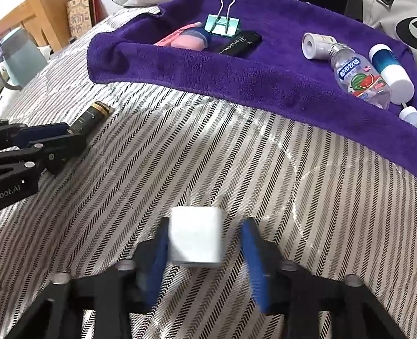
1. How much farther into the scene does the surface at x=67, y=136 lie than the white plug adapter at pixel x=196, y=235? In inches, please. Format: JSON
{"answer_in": 1.7}
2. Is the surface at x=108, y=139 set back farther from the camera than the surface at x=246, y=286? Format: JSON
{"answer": true}
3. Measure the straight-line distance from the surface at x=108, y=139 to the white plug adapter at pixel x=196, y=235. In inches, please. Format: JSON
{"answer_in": 4.6}
